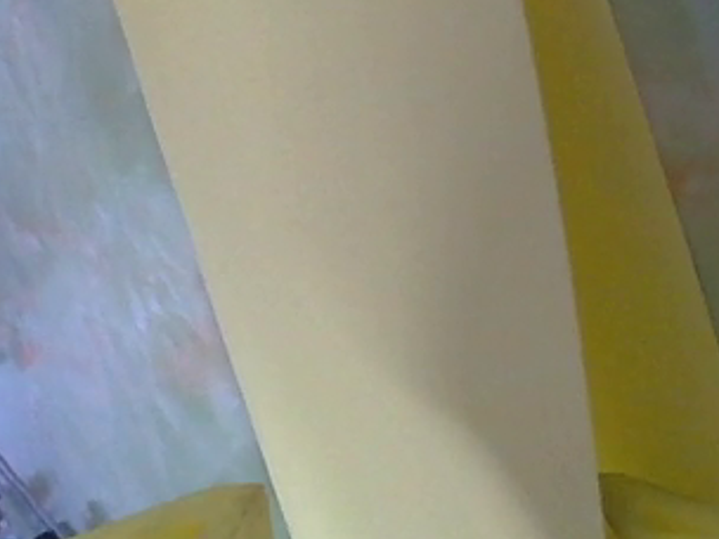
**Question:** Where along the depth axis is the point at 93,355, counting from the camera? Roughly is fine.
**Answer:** 28 centimeters

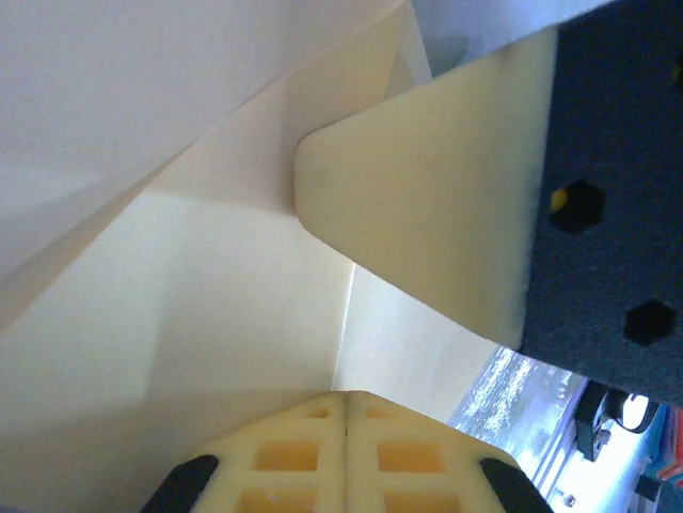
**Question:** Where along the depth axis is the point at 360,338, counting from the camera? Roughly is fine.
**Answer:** 9 centimeters

